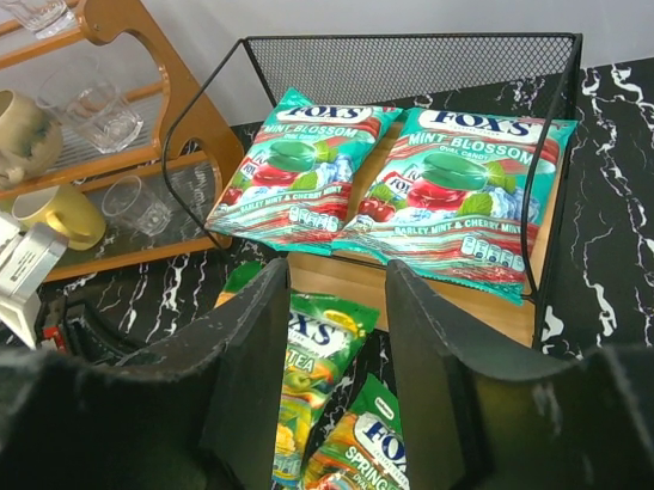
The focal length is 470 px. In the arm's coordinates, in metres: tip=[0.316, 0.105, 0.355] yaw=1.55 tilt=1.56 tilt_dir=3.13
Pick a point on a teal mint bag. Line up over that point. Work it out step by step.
Teal mint bag: pixel (283, 200)
Where the gripper would land: (460, 469)
Offset right in the picture ≈ -0.087 m
Offset up in the picture ≈ 0.159 m
Picture right, in the arm's axes = (cos(yaw), sin(yaw)) = (cos(1.55), sin(1.55)) = (0.021, 1.000)
Picture up, in the arm's axes = (-sin(yaw), cos(yaw)) = (-1.000, 0.021)
Move = offset right × picture right + offset up × picture up = -0.087 × (0.021, 1.000) + 0.159 × (-1.000, 0.021) = (-0.161, -0.084) m
Target = tip + move = (0.316, 0.105) + (-0.161, -0.084) = (0.155, 0.021) m
Distance to move = √((-0.161)² + (-0.084)²) = 0.182 m
Lined up already (within 0.02 m)? 0.182 ≥ 0.02, so no
